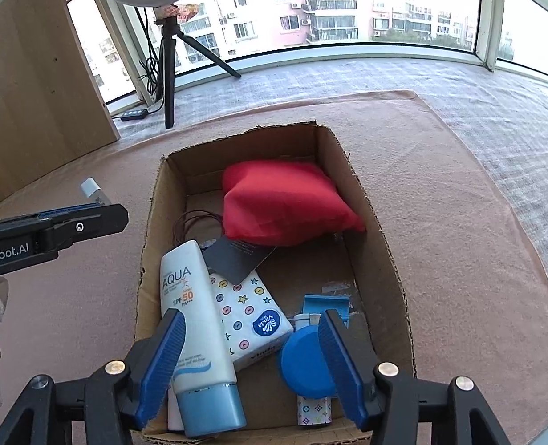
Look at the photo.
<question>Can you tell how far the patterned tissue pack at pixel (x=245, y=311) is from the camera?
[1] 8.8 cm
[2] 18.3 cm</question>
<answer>2</answer>
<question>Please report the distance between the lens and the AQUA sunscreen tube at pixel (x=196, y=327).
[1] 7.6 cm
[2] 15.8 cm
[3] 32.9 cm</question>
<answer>2</answer>
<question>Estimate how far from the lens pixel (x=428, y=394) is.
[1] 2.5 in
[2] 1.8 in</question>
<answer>1</answer>
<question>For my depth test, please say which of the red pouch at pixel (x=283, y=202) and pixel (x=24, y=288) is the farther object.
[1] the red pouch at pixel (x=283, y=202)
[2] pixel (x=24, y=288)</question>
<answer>2</answer>
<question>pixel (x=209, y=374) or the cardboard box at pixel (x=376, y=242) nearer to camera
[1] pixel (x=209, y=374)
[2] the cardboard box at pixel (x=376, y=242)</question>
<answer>1</answer>
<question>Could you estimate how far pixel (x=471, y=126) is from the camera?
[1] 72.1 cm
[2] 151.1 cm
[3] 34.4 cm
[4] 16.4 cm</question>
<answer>3</answer>
